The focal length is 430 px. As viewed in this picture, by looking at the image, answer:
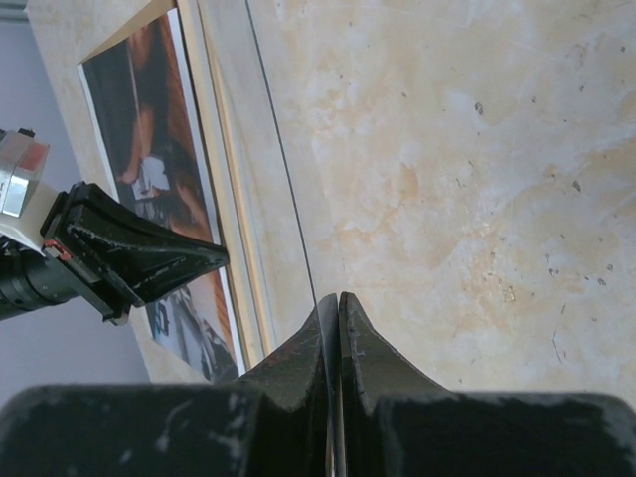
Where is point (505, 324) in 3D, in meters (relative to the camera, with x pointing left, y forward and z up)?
(-0.097, 0.214, -0.044)

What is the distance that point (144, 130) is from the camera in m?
0.488

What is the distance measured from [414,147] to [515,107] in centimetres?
5.8

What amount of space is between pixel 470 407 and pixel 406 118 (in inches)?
8.45

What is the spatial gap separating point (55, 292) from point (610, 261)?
0.369 m

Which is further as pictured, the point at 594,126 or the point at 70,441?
the point at 594,126

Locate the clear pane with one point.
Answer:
[290,148]

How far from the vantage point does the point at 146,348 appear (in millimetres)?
744

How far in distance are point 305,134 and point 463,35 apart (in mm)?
128

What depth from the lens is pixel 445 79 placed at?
0.205 metres

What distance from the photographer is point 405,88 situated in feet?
0.733

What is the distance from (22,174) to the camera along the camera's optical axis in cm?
28.2

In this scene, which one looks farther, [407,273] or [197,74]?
[197,74]

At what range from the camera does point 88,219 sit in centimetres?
32.4

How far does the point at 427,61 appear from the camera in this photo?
210mm

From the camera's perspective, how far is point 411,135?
229mm

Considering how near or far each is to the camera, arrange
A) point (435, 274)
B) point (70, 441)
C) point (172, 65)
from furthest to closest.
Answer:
point (172, 65)
point (435, 274)
point (70, 441)

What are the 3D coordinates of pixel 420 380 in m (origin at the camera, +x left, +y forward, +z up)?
(-0.018, 0.074, -0.025)
